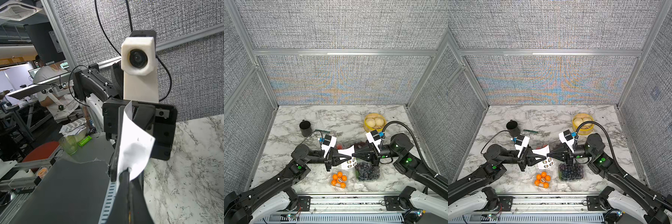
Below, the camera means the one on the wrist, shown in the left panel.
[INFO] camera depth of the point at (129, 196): 3 in
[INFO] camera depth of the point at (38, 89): 34 in
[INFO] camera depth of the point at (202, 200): 13 in
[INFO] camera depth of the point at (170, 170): 18 in
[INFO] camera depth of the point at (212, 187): 14 in
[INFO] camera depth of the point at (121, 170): 4 in
